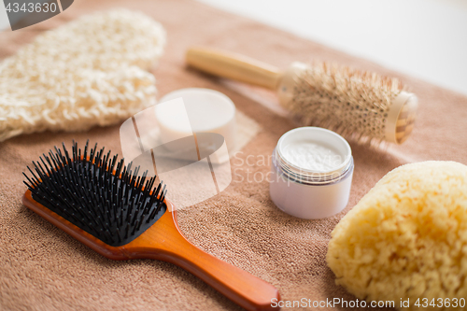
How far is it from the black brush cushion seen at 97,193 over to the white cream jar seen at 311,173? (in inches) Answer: 6.0 in.
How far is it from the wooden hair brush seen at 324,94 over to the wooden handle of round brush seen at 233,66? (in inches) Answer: 4.8 in.
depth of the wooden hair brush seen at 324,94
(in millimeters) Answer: 443 mm.
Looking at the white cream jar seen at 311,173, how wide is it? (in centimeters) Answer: 6.1 cm.
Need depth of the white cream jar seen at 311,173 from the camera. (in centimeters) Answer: 36.7 cm.
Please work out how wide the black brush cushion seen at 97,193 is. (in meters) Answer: 0.057 m.
